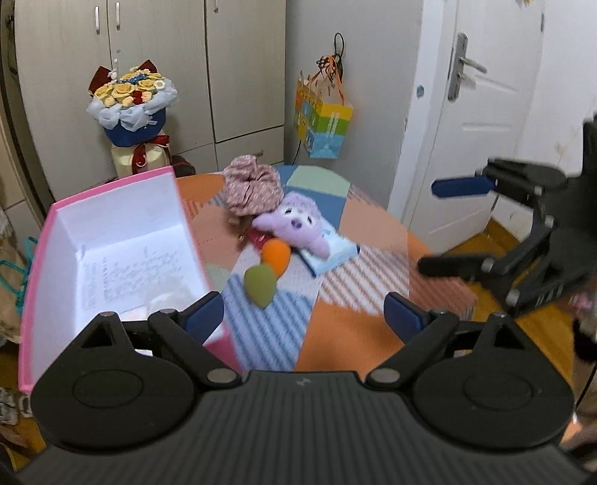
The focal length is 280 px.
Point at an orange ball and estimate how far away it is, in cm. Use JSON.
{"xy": [274, 251], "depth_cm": 35.9}
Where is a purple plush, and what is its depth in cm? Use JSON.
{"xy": [295, 221], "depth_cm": 36.6}
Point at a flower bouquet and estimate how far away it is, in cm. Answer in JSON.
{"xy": [129, 105], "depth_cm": 56.1}
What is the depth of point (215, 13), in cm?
73.7
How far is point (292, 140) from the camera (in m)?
1.270
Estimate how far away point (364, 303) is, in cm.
34.1
